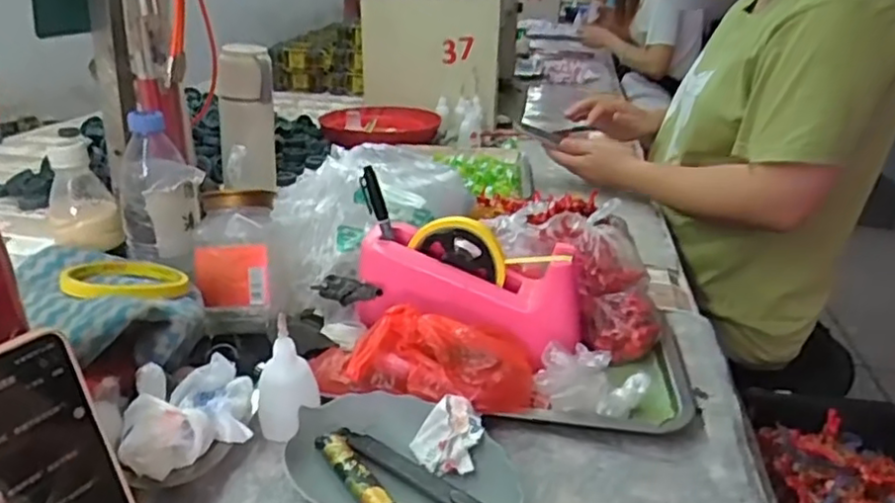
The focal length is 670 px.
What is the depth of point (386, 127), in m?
1.32
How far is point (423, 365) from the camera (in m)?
0.50
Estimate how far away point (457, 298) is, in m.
0.54
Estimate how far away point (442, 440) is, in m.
0.46
